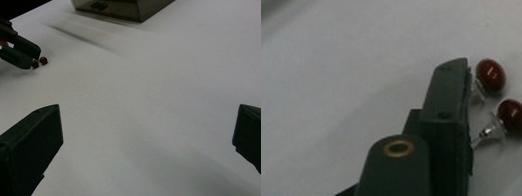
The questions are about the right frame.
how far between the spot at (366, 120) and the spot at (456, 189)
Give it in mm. 51 millimetres
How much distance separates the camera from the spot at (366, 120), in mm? 121 millimetres
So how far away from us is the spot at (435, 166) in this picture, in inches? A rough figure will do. 3 inches
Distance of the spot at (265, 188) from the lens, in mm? 117 millimetres
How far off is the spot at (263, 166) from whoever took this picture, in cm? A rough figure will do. 12 centimetres
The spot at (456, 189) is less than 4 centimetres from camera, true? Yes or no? no
